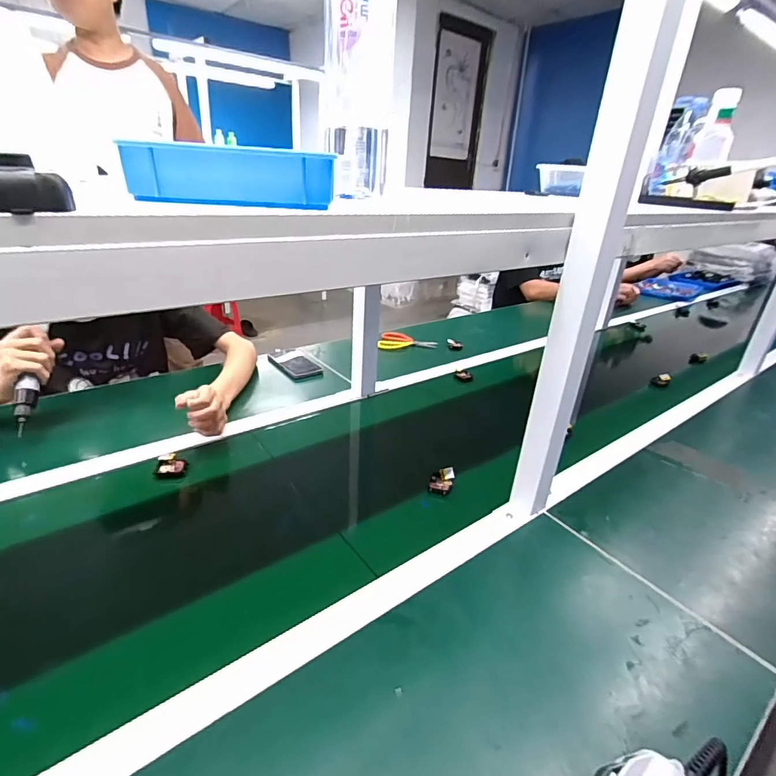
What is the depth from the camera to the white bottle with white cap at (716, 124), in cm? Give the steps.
Edge pixels: (728, 87), (706, 166)
Real size parallel to the image plane: about 16.5 cm
Apparent size = sqrt((728 - 706)^2 + (166 - 87)^2) = 82 px
Focal length: about 440 px
Depth = focal length * real size / apparent size = 440 * 16.5 / 82 = 88.5 cm
